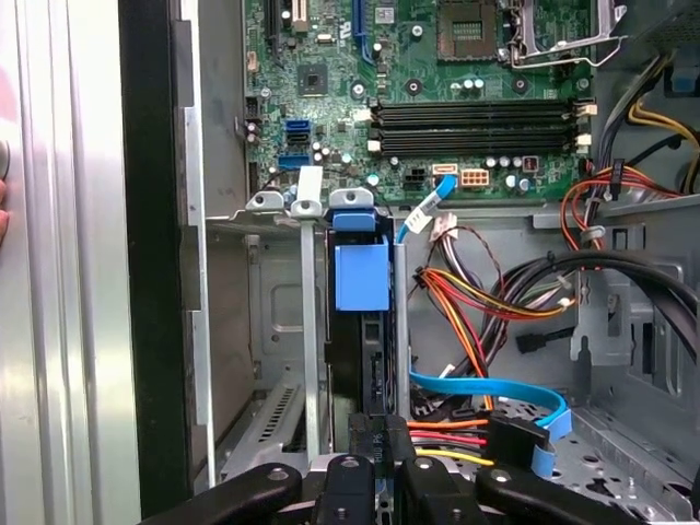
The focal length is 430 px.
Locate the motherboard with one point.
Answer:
(438,89)

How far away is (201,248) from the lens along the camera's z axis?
0.163 meters

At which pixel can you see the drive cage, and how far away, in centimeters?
(275, 329), 32.8 centimeters

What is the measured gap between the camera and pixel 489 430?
0.129 meters

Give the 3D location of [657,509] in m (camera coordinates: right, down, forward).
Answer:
(0.135, 0.105, 0.187)

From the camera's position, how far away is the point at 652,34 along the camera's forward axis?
0.258 metres

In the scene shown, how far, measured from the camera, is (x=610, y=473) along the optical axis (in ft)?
0.712

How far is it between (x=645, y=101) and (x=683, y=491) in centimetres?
25.6

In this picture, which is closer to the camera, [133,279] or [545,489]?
[545,489]

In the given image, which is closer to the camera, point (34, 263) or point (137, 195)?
point (137, 195)

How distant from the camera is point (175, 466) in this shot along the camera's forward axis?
16.0 centimetres

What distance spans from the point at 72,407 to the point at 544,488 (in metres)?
0.364

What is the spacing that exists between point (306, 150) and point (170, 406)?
0.202 m

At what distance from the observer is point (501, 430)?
126mm

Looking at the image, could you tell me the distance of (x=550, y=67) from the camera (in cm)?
29.9

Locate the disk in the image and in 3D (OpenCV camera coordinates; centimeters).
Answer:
[360, 340], at (0.4, 3.0, 17.7)

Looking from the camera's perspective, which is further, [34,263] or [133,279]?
[34,263]

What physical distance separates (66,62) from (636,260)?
0.414m

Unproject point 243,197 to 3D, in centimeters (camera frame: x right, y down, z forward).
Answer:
(-7.5, -5.0, 30.4)

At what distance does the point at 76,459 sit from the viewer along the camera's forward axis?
0.342 metres
